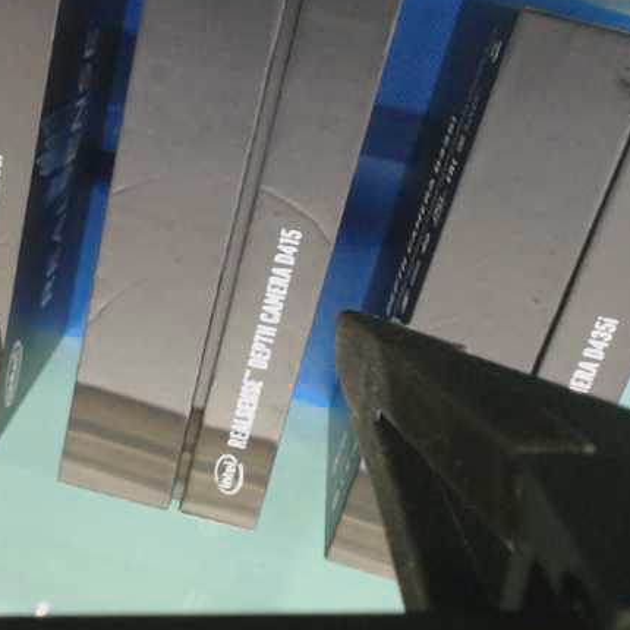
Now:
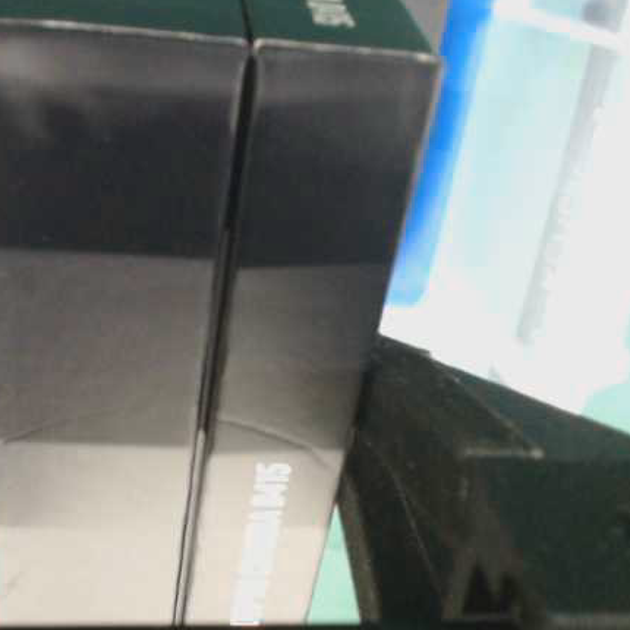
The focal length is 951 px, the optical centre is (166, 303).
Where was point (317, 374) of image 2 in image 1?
moved
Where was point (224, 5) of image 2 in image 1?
out of view
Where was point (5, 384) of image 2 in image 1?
moved
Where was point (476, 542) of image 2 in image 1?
on the gripper
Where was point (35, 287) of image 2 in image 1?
moved
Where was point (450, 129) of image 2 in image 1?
out of view
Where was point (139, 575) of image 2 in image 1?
out of view
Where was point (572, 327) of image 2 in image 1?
out of view
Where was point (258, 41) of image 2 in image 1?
moved
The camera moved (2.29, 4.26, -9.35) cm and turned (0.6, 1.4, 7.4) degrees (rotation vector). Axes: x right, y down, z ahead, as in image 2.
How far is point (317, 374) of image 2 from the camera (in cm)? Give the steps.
Same point in image 1: it moved, so can't triangulate
Depth ≈ 12.3 cm
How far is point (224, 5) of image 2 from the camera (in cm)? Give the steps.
Same point in image 1: out of view, so can't triangulate
Depth ≈ 10.5 cm
